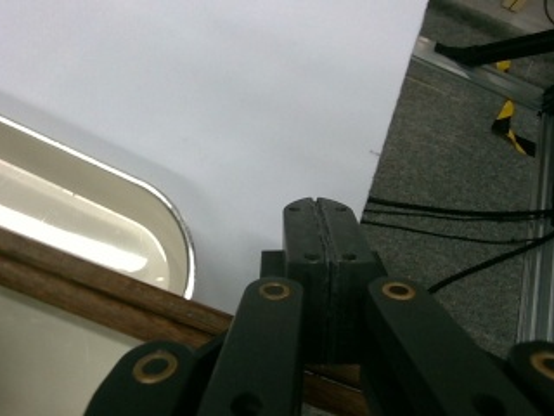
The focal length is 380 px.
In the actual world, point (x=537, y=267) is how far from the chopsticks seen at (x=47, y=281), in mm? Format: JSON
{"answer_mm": 996}

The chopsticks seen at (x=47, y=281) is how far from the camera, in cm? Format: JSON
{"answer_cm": 10.6}

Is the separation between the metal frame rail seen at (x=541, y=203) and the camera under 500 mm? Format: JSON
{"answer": false}

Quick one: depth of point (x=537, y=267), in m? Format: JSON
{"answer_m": 0.843}

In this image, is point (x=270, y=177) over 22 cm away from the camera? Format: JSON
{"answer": false}

